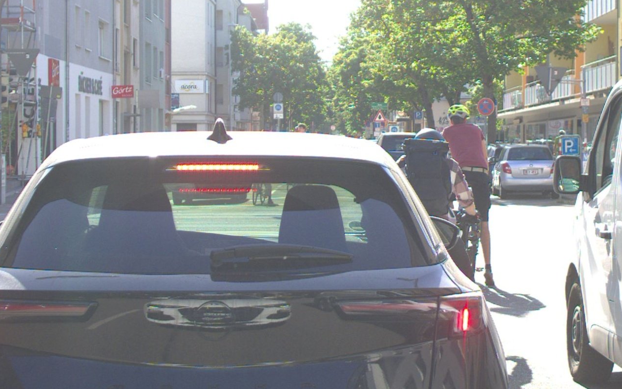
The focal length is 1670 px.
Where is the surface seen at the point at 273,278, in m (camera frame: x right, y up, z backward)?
(-0.11, -0.24, -4.78)

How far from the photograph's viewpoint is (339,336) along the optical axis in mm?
4654

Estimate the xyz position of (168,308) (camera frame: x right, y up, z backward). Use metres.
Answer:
(-0.40, -0.31, -4.68)

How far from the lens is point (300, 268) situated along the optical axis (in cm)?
473

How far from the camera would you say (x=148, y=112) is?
67211 millimetres

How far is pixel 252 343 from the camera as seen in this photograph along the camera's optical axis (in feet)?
15.1

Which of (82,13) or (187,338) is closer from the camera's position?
(187,338)

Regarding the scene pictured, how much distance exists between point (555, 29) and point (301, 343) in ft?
165

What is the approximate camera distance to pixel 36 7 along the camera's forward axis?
4697cm

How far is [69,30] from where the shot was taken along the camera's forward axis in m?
49.8

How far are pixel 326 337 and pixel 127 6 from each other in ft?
194

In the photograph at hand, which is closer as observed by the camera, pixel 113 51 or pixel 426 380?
pixel 426 380

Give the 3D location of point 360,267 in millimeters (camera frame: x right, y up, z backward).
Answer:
(140, -206, -4784)

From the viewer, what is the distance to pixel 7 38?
45788 millimetres

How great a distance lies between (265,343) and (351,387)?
310mm

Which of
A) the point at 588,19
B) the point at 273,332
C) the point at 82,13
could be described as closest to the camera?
the point at 273,332

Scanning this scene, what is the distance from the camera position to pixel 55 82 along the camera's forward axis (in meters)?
47.3

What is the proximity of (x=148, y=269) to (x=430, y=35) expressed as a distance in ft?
180

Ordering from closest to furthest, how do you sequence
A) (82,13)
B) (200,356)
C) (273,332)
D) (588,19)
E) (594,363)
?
(200,356) → (273,332) → (594,363) → (82,13) → (588,19)

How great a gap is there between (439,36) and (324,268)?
55.5 metres

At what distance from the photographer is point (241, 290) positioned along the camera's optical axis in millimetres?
4682

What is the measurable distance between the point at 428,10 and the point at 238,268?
53469 millimetres
